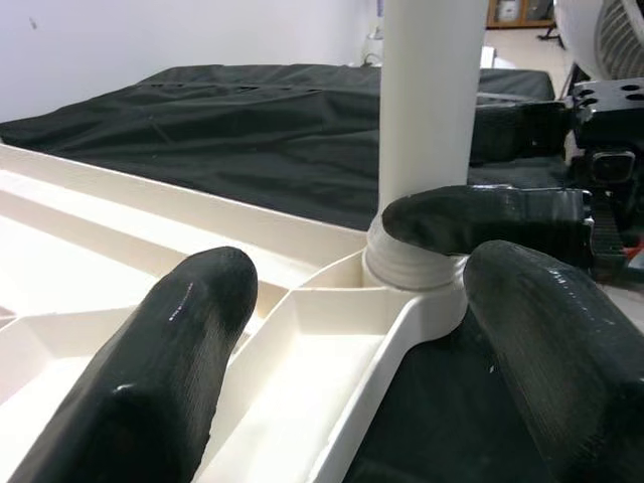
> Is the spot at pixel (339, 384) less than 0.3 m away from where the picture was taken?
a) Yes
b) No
a
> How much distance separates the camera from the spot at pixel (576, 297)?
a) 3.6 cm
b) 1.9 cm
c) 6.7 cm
c
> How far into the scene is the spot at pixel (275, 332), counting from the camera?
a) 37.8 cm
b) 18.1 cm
b
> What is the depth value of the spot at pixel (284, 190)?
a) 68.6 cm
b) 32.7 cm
b
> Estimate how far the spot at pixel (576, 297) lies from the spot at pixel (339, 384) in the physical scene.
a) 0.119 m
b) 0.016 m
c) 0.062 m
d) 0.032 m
a
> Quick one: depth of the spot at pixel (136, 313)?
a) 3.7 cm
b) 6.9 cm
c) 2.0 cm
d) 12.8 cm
b
